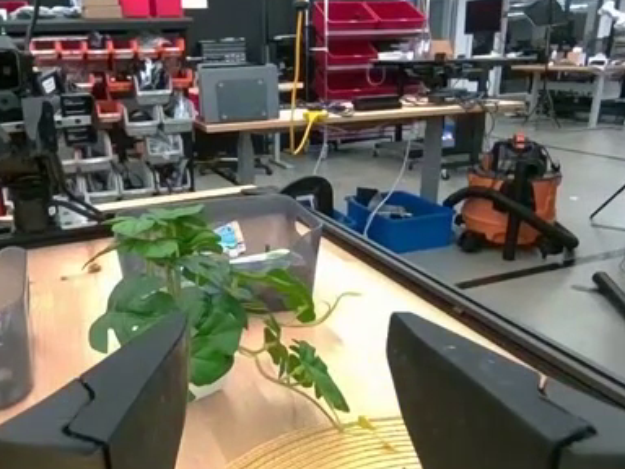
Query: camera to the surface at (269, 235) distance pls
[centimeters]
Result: 64.6 cm
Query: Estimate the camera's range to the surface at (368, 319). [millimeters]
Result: 501 mm
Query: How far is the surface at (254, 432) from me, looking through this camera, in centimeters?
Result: 34.8 cm
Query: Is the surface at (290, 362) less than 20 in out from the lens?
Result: yes
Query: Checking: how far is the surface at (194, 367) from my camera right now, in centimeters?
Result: 28.1 cm
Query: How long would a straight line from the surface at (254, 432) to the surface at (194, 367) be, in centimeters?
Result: 9.3 cm
